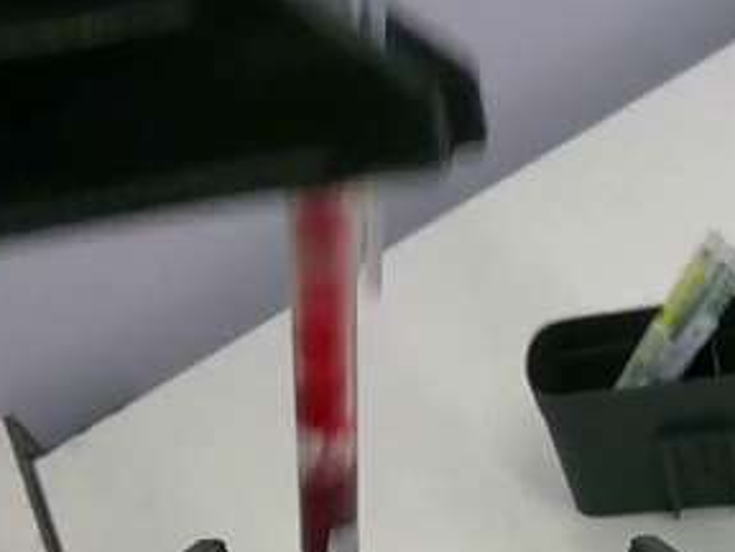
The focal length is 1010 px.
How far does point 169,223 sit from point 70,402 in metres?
0.155

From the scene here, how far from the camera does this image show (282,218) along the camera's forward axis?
0.750 m

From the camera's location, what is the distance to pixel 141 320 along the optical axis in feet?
2.431

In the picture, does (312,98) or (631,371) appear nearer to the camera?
(312,98)

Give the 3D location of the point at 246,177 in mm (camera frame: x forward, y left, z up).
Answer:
(143, 16, 13)

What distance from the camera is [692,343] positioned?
1.343 feet

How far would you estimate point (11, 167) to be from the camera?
0.146 metres

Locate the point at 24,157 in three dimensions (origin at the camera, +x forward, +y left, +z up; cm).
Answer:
(14.6, 4.7, 1.6)

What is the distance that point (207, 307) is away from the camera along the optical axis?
2.488 feet

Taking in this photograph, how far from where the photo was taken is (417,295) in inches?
27.16

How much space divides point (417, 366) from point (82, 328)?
0.817 feet

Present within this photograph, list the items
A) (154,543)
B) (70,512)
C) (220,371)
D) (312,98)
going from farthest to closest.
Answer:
(220,371) > (70,512) > (154,543) > (312,98)

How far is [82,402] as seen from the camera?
75.1cm

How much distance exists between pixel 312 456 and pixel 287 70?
57 mm

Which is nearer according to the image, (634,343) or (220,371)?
(634,343)

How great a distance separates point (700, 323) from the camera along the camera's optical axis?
1.328ft

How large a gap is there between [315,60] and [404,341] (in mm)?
528

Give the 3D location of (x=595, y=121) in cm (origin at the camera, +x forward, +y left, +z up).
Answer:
(82.9, -18.6, 12.4)

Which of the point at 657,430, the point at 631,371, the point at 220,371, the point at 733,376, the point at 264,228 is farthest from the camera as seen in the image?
the point at 264,228

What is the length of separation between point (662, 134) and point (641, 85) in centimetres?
11.4

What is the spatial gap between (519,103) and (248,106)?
26.46 inches

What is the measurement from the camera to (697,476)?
1.541ft

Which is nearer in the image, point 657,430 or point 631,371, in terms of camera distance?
point 657,430
